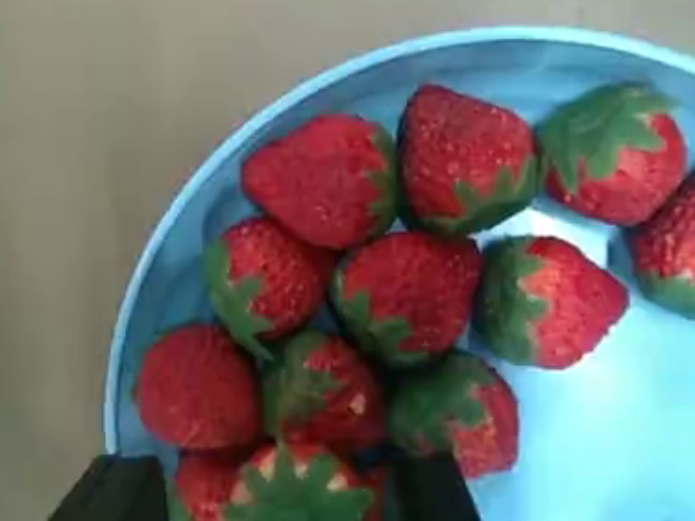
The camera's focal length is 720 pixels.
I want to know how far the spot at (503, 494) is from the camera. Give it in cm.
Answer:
The camera is 19.2 centimetres from the spot at (503, 494).
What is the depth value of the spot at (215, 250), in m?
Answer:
I'd say 0.173 metres.
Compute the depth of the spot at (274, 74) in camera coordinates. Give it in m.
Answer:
Approximately 0.192 metres.
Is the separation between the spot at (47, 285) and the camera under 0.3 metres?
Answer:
yes
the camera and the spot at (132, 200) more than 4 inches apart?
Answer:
yes
